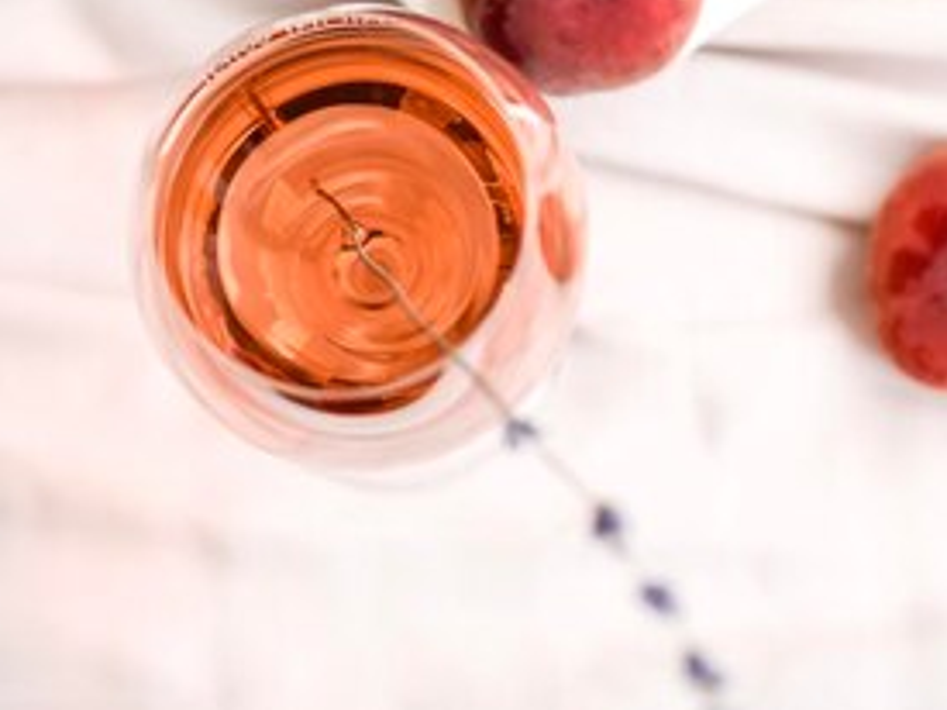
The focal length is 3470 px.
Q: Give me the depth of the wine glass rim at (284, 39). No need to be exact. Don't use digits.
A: Seventy centimetres
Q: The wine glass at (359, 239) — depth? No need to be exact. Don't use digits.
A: Seventy-one centimetres
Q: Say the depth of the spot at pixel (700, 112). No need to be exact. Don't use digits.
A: Seventy-eight centimetres
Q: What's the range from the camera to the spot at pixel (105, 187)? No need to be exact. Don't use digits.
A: Seventy-eight centimetres
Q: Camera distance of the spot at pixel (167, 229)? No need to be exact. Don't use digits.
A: Sixty-nine centimetres
